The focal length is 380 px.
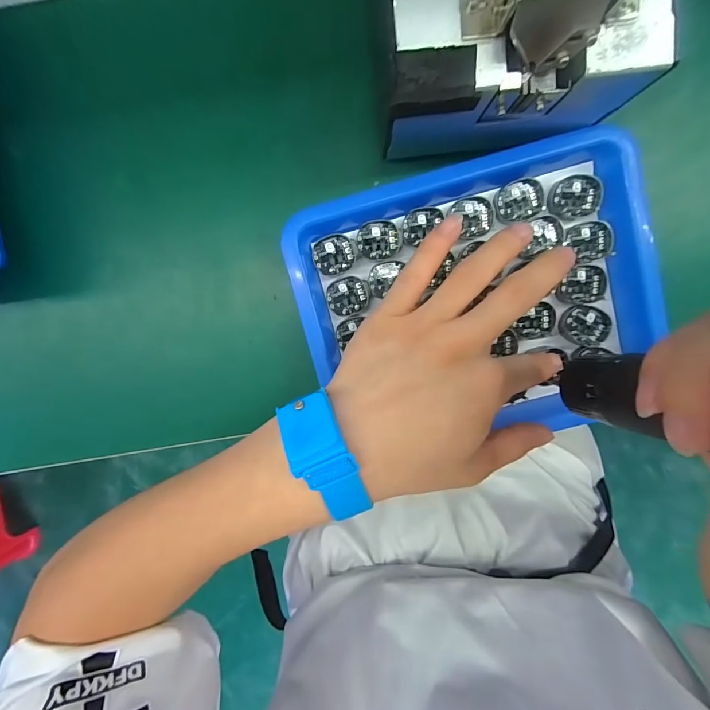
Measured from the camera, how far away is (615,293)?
0.247 meters

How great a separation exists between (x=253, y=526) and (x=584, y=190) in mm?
272

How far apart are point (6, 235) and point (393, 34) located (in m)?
0.271

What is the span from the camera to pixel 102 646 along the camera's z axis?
0.210 metres

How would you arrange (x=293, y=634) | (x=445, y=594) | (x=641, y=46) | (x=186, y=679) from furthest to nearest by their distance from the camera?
1. (x=293, y=634)
2. (x=445, y=594)
3. (x=186, y=679)
4. (x=641, y=46)

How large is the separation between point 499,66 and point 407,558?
0.334 m

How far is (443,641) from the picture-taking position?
0.232 metres

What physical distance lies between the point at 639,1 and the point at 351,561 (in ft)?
1.294

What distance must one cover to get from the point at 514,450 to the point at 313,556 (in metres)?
0.237

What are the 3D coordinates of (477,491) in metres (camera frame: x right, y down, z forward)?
(0.109, 0.121, 0.335)

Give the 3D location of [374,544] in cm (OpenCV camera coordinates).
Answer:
(1.7, 16.7, 33.2)

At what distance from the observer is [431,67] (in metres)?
0.163

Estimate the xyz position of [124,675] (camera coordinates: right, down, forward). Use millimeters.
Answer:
(-126, 175, 206)

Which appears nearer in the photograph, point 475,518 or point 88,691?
point 88,691

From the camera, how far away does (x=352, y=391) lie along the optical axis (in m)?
0.186

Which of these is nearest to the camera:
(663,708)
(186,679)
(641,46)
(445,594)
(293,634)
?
(641,46)

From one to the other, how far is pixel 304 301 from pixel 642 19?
0.660 feet

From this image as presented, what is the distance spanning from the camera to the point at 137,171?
0.257 m

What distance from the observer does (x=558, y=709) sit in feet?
0.649

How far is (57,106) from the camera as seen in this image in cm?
24.7

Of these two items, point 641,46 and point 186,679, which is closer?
point 641,46

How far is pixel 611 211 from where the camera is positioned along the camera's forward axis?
0.235 metres

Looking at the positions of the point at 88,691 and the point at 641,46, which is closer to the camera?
the point at 641,46
